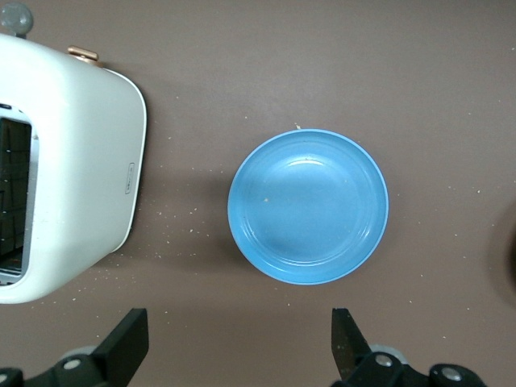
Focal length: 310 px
Question: If the image were mistakenly rotated 180 degrees, which side of centre would the toaster land on, right or left?
Answer: right

Question: If the camera pans left, will the toaster drift toward the middle of the frame?
Answer: yes

